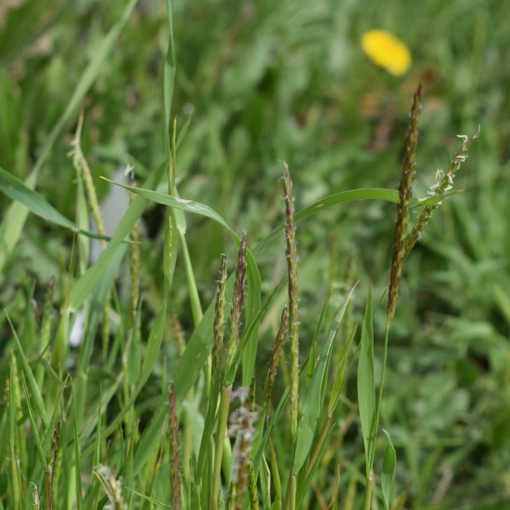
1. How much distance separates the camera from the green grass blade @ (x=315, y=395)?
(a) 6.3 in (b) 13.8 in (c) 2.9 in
(b) 13.8 in
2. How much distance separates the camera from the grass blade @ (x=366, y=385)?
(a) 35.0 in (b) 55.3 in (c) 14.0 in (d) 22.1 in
(c) 14.0 in
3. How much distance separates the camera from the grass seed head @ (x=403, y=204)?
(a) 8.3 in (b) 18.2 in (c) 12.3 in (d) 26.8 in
(c) 12.3 in
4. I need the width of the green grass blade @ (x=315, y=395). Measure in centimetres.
0.5 cm
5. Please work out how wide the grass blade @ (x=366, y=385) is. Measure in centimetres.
0.5 cm
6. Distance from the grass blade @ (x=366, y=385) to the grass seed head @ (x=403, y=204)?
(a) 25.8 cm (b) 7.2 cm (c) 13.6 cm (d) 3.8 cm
(b) 7.2 cm
